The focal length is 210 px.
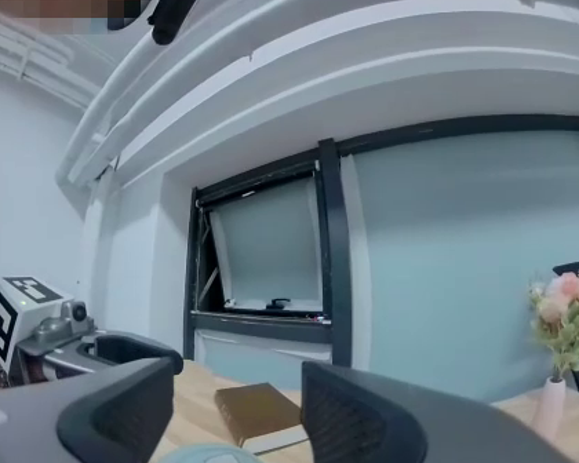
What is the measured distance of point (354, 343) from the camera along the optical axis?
83.8 cm

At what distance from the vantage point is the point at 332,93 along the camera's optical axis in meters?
0.83

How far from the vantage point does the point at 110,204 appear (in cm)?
136.0

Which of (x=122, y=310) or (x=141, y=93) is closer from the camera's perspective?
(x=122, y=310)

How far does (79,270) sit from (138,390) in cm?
182.1

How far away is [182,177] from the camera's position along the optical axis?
4.064 feet

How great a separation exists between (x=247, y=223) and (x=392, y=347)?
1.08 m

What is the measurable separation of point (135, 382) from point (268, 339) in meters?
1.06

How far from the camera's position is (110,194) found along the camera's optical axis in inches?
53.83

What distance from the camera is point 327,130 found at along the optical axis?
3.317ft

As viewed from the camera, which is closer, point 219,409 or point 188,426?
point 188,426

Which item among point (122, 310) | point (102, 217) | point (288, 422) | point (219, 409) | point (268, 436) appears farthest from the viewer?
point (102, 217)

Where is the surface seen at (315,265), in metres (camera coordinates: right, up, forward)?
(0.150, -0.191, 1.204)

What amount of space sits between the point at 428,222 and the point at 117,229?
204.0cm

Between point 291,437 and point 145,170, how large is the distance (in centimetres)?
180.4

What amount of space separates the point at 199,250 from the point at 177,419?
108.7 cm

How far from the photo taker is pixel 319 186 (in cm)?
105.6

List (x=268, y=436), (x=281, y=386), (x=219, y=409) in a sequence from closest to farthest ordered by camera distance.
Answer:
(x=268, y=436) < (x=219, y=409) < (x=281, y=386)

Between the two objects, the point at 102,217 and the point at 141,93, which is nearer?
the point at 102,217

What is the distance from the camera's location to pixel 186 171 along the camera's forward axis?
1.19 meters

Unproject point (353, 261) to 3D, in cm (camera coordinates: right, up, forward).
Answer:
(29.5, -13.0, 95.8)

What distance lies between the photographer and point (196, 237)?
129.9cm

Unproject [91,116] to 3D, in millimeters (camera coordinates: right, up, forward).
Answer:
(-1062, 727, 793)
